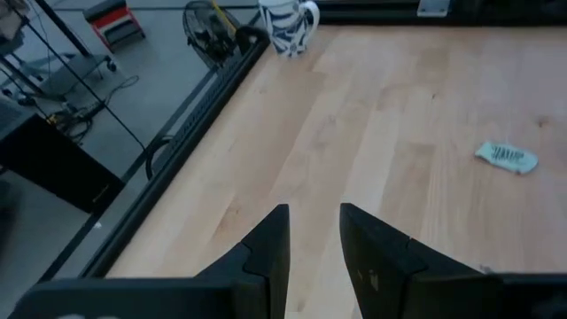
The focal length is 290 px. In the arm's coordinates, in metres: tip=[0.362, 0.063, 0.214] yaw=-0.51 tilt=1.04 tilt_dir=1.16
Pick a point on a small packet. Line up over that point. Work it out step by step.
Small packet: at (516, 159)
Spot straight below the gripper: below the picture
Error right in the picture ~ 0.226 m
Error up in the picture ~ 0.156 m
Picture right, in the arm's axes = (cos(yaw), sin(yaw)) = (cos(-0.51), sin(-0.51)) = (0.873, -0.488)
Picture up, in the arm's axes = (-sin(yaw), cos(yaw)) = (0.488, 0.873)
Move = error right * picture right + error up * picture up = 0.226 * (0.873, -0.488) + 0.156 * (0.488, 0.873) = (0.273, 0.026) m
Goal = tip + move = (0.362, 0.063) + (0.273, 0.026) = (0.635, 0.089) m
Length of the move = sqrt(0.273**2 + 0.026**2) = 0.274 m
Lined up already (within 0.02 m)? 0.274 >= 0.02, so no
